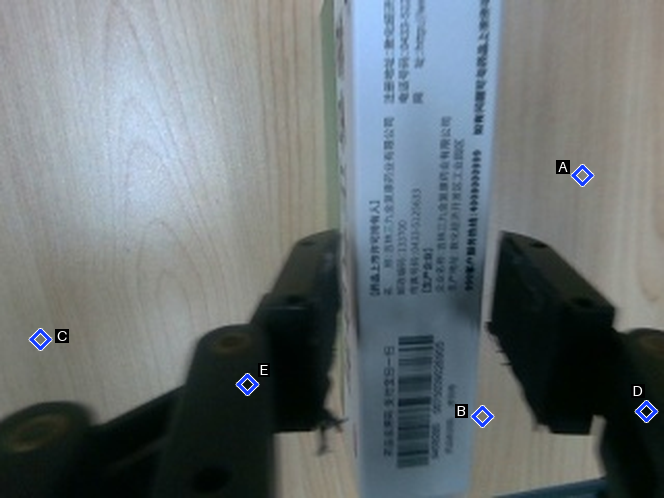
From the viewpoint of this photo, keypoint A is 7.4 in away.
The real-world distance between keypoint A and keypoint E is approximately 7.2 in.
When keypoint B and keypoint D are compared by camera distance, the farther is keypoint B.
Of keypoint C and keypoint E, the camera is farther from keypoint C.
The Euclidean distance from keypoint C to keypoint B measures 8.0 in.
